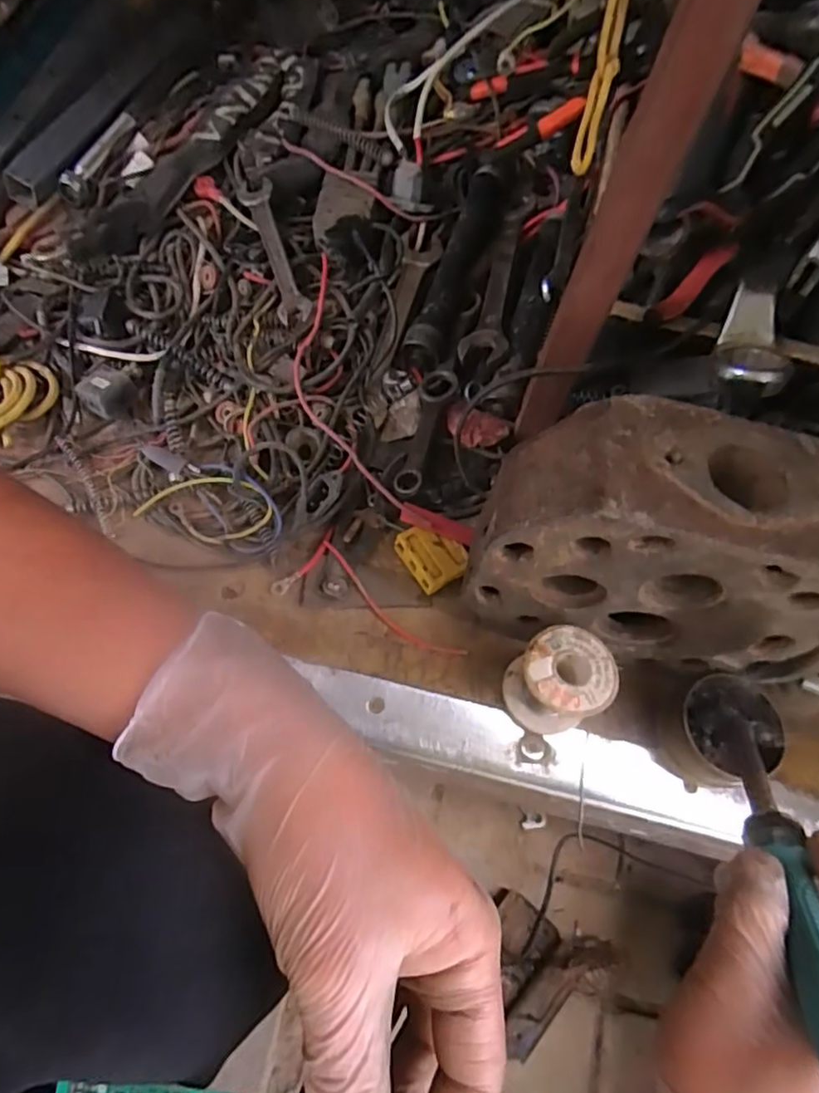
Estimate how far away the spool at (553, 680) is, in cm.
38.2
